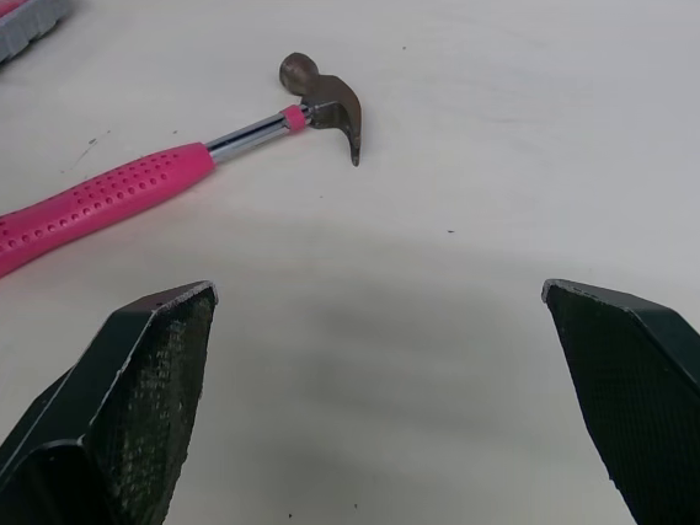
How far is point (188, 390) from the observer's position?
83 mm

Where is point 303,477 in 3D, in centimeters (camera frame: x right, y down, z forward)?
(-1.2, 5.5, 12.1)

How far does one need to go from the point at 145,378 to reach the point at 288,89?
0.21 m

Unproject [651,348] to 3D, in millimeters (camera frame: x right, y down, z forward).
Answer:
(43, 12, 69)

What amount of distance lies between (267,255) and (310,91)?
0.09m

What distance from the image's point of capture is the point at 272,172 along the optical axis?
209mm

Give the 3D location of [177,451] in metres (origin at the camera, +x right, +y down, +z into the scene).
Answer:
(-0.028, 0.031, 0.076)

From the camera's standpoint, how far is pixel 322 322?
6.23 inches

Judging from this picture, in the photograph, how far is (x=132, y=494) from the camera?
0.201 feet

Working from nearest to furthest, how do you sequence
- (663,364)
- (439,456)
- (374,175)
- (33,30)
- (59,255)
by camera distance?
1. (663,364)
2. (439,456)
3. (59,255)
4. (374,175)
5. (33,30)

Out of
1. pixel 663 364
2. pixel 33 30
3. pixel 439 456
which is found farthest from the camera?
pixel 33 30

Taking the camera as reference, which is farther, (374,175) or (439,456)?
(374,175)

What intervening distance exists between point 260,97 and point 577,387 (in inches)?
8.18

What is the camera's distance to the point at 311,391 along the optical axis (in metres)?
0.14

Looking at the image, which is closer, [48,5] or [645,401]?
[645,401]

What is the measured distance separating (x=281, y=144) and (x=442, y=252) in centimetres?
9.3

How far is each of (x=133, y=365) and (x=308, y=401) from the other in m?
0.08

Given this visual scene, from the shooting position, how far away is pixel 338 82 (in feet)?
0.76

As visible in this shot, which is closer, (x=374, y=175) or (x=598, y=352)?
(x=598, y=352)

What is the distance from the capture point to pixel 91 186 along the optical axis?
186 millimetres

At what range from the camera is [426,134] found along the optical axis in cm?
22.7

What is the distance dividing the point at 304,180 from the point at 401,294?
0.236 feet

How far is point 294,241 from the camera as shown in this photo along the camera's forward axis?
185 millimetres
